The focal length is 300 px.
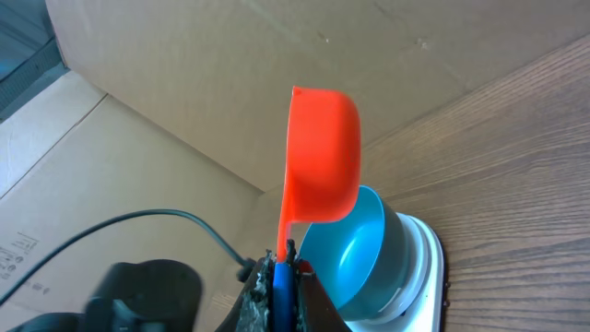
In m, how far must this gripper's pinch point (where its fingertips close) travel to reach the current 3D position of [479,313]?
0.28

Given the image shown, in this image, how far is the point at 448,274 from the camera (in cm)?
33.2

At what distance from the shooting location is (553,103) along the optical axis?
1.102 feet

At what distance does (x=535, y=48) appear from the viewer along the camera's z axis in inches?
14.95

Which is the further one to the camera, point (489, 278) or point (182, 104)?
point (182, 104)

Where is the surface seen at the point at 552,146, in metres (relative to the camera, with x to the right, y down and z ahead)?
(0.272, -0.019, 0.311)

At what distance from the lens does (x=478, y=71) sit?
0.43 metres

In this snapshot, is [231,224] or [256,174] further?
[231,224]

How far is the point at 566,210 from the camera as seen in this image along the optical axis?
10.63 inches

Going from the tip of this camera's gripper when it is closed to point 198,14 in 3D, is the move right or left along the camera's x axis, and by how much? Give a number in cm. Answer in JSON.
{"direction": "left", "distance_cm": 16.4}

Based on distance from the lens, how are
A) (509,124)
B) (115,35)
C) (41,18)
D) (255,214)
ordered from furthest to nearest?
(41,18) → (255,214) → (115,35) → (509,124)

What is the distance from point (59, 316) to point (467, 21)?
530 millimetres

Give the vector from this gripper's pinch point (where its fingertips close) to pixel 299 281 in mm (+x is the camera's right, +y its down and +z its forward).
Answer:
(2, -5, -19)

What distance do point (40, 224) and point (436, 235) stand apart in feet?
3.22

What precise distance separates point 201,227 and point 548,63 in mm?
951

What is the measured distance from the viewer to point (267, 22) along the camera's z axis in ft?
1.60

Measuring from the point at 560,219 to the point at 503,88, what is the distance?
0.695 feet

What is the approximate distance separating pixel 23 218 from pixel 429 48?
1.05 m

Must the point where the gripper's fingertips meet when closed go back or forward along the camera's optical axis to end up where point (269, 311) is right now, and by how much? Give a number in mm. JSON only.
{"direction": "back", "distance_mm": 31}

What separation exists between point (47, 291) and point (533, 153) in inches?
42.74

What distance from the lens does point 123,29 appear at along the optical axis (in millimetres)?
616

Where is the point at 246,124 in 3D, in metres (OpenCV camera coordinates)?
(-0.115, -0.101, 0.752)

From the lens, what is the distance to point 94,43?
0.69 meters

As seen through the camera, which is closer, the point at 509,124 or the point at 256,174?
the point at 509,124

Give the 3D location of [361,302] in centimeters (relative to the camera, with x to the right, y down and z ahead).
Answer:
(7.0, 13.9, 29.9)

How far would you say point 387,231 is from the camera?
0.30 metres

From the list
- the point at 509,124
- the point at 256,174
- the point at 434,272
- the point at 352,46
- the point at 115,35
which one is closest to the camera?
the point at 434,272
